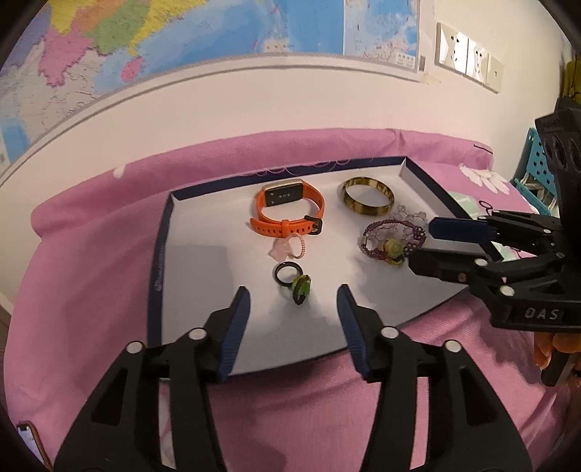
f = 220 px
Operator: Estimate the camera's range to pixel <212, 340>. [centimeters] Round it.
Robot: Estimated at 7 centimeters.
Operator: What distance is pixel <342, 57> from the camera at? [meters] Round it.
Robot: It's roughly 0.23 meters from the lens.
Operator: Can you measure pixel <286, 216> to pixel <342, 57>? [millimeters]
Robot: About 233 millimeters, straight-line.
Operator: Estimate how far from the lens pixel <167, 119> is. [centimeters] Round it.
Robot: About 23 centimeters from the camera.
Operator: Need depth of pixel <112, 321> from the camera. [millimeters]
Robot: I'd say 134 millimeters.
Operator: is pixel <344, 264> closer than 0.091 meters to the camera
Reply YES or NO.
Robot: NO
